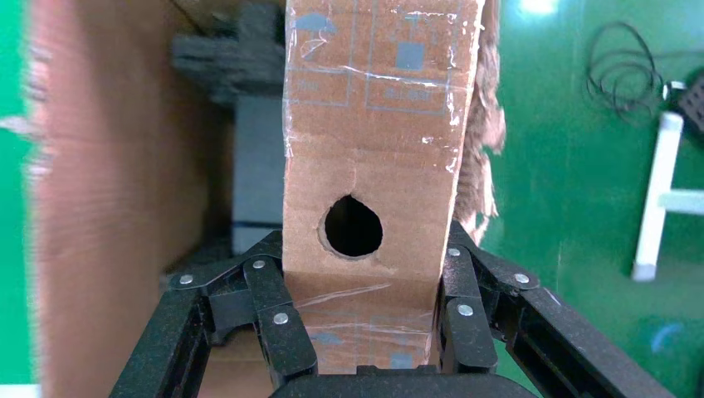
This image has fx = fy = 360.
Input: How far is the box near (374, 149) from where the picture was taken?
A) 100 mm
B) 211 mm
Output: A)
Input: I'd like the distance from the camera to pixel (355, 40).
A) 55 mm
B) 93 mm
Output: B)
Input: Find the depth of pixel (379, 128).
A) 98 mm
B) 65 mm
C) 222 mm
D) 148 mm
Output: A)
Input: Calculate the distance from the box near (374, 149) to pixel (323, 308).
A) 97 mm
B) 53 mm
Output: B)
